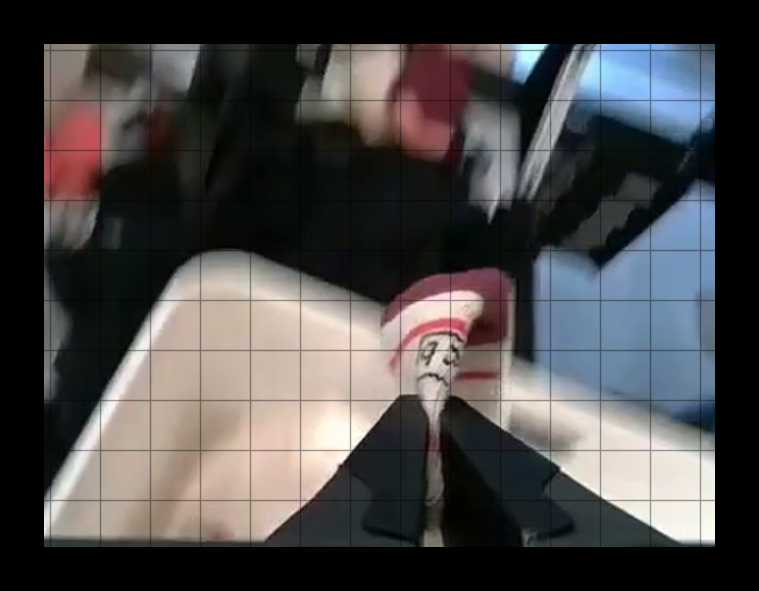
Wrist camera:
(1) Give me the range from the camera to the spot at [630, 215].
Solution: 77.6 centimeters
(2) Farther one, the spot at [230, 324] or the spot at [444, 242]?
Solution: The spot at [444, 242]
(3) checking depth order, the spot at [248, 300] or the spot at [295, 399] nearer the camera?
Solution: The spot at [248, 300]
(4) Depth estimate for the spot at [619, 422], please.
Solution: 24.6 centimeters
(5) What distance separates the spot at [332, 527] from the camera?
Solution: 5.9 centimeters
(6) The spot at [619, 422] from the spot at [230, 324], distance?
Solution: 16.7 centimeters
